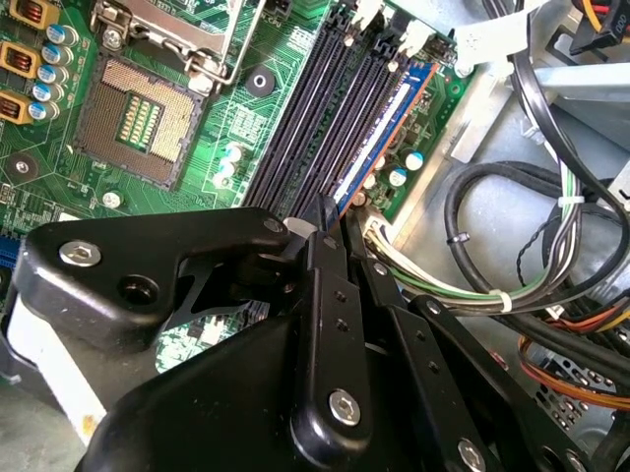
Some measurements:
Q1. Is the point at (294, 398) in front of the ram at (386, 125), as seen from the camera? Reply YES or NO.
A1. YES

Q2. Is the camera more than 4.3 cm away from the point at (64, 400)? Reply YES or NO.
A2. YES

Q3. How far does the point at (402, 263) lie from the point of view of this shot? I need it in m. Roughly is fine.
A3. 0.15 m or so.

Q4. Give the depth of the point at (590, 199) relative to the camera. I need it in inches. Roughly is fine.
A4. Estimated at 6 in.

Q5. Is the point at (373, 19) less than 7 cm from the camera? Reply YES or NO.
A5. NO

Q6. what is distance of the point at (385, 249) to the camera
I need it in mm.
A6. Close to 156 mm.

